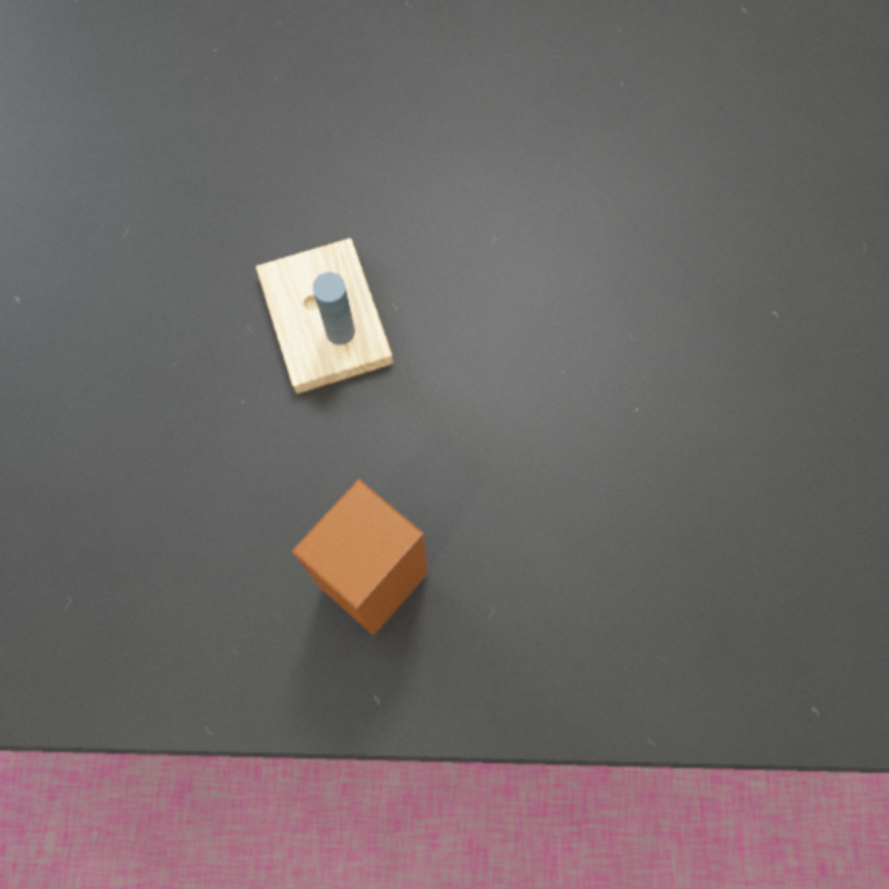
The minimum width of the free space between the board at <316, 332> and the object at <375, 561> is 74 mm.
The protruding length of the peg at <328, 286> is 44 mm.
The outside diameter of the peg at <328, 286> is 14 mm.
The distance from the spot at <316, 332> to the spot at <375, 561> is 146 mm.
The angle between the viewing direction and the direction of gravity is 18 deg.
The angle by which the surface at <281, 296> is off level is 0 deg.
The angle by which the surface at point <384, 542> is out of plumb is 90 deg.
